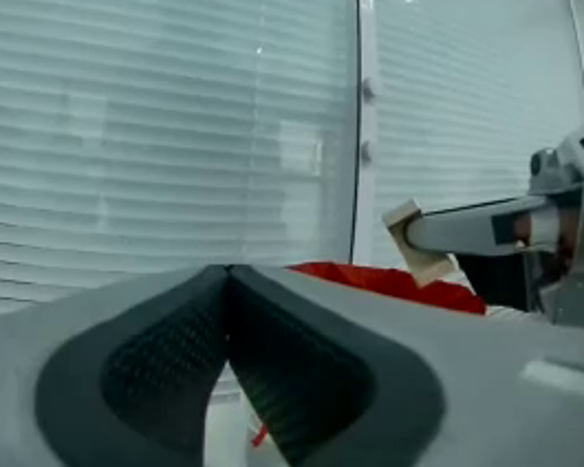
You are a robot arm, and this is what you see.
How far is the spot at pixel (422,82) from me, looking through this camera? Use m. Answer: 0.531 m
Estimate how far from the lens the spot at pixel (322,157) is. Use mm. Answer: 465 mm
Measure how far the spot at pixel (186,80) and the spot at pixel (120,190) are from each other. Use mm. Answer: 154 mm
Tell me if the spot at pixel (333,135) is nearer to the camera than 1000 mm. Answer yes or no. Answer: yes
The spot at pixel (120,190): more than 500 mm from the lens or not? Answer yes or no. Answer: no
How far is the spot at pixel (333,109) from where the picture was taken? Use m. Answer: 0.458 m
